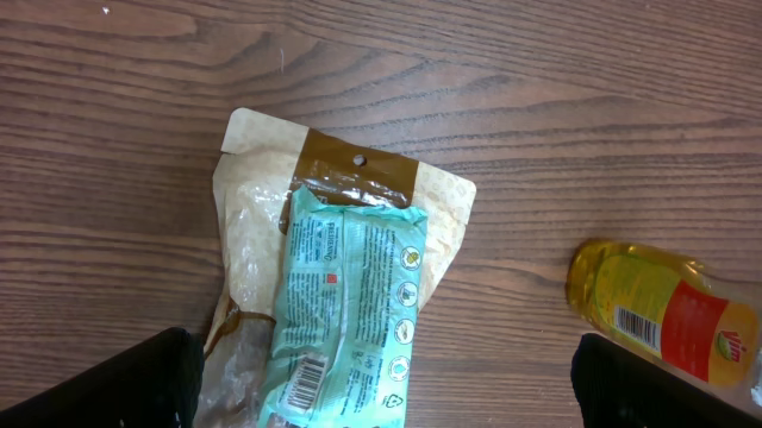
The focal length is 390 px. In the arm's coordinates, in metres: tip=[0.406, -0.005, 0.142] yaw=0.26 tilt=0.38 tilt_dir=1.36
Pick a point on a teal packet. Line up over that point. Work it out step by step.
Teal packet: pixel (353, 259)
Spot straight below the gripper: (343, 255)
Error right in the picture ≈ 0.005 m
Error up in the picture ≈ -0.002 m
Picture right, in the arm's axes = (cos(yaw), sin(yaw)) = (cos(0.26), sin(0.26)) = (0.966, 0.257)
Picture up, in the arm's axes = (-sin(yaw), cos(yaw)) = (-0.257, 0.966)
Move = error right × picture right + error up × picture up = 0.005 × (0.966, 0.257) + (-0.002) × (-0.257, 0.966) = (0.005, -0.001) m
Target = tip + move = (0.406, -0.005) + (0.005, -0.001) = (0.411, -0.006) m
Length of the move = √(0.005² + (-0.001)²) = 0.005 m
Already lined up (within 0.02 m)? 0.005 < 0.02, so yes
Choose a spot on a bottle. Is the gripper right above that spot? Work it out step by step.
Bottle: pixel (644, 293)
Spot straight below the gripper: (343, 255)
Error right in the picture ≈ 0.173 m
Error up in the picture ≈ -0.024 m
Picture right, in the arm's axes = (cos(yaw), sin(yaw)) = (cos(0.26), sin(0.26)) = (0.966, 0.257)
Picture up, in the arm's axes = (-sin(yaw), cos(yaw)) = (-0.257, 0.966)
Move = error right × picture right + error up × picture up = 0.173 × (0.966, 0.257) + (-0.024) × (-0.257, 0.966) = (0.173, 0.021) m
Target = tip + move = (0.406, -0.005) + (0.173, 0.021) = (0.579, 0.016) m
Length of the move = √(0.173² + 0.021²) = 0.174 m
Lined up (within 0.02 m)? 0.174 ≥ 0.02, so no
